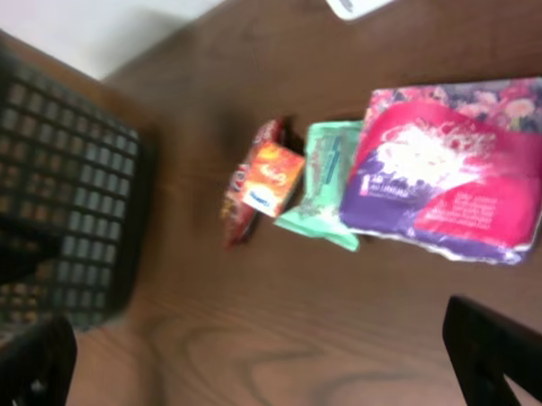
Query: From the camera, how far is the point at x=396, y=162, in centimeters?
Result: 27.8 cm
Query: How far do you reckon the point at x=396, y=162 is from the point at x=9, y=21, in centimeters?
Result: 88.6 cm
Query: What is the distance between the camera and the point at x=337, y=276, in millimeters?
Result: 350 mm
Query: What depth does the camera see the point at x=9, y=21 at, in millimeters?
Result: 749 mm
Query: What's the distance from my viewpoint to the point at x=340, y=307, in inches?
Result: 13.4 in
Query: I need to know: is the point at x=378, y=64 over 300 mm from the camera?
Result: yes
